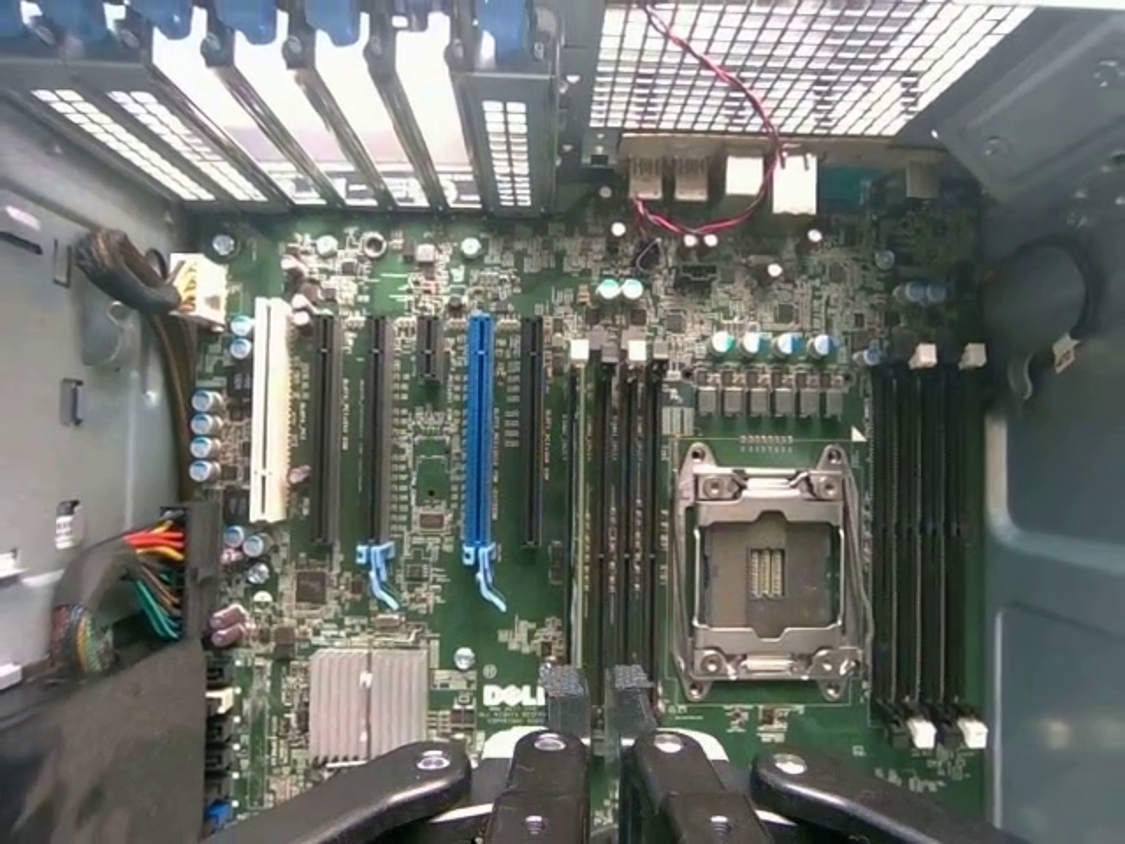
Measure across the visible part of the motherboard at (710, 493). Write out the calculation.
Physical span ≈ 31.3 cm
Edges: (213, 498), (978, 491)
Apparent span = √((978 - 213)² + (498 - 491)²) = 765 px
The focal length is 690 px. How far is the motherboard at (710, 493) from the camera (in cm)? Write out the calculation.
Distance = focal length × physical span / apparent span = 690 × 31.3 / 765 = 28.2 cm
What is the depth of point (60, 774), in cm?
17.7
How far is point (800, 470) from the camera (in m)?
0.282
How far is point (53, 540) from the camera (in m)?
0.211
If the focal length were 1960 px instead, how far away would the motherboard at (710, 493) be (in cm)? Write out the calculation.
Distance = focal length × physical span / apparent span = 1960 × 31.3 / 765 = 80.2 cm
